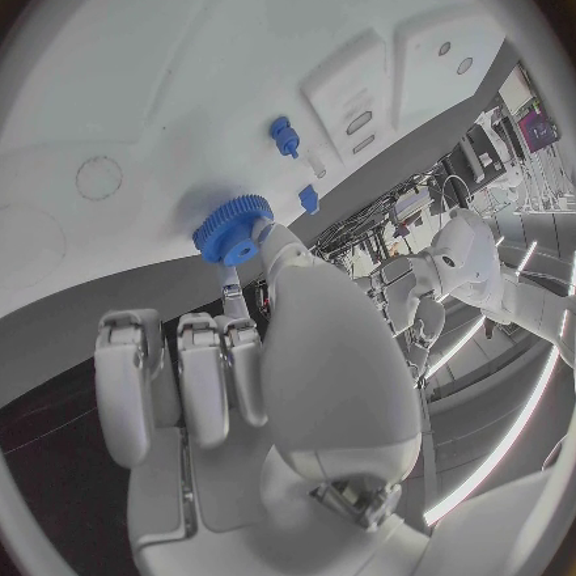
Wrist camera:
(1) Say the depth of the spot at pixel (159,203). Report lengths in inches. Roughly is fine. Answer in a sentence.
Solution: From where the picture was taken, the spot at pixel (159,203) is about 4 in away.
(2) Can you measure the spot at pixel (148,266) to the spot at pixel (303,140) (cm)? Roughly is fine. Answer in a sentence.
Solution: The segment joining the spot at pixel (148,266) and the spot at pixel (303,140) has a length of 17 cm.
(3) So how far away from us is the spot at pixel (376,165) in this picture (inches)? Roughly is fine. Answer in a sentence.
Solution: Measured from the camera, the spot at pixel (376,165) is 10 in away.
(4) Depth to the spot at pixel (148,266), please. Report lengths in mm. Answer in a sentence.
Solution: In camera coordinates, the spot at pixel (148,266) has a depth of 142 mm.
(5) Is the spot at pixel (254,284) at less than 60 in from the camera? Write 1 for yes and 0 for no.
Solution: 1
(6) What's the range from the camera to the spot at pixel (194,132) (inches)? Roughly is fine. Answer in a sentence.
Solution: In this image, the depth of the spot at pixel (194,132) is roughly 3 in.
